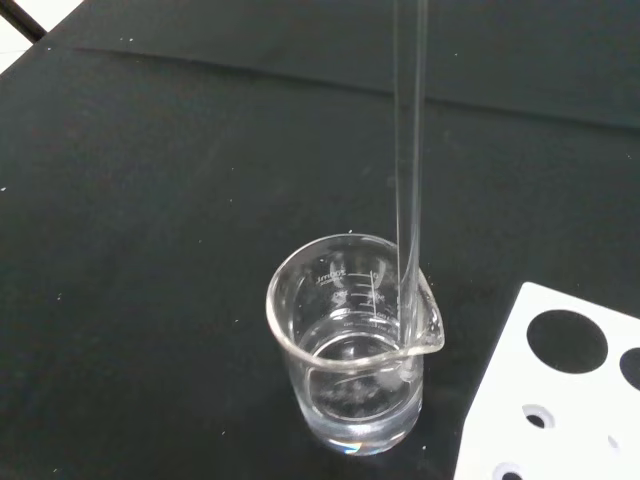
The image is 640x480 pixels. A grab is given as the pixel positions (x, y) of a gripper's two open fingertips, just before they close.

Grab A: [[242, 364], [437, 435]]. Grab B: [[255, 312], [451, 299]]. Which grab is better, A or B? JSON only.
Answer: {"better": "B", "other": "slips"}

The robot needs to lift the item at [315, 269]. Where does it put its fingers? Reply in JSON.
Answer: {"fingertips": [[254, 344], [456, 318]]}

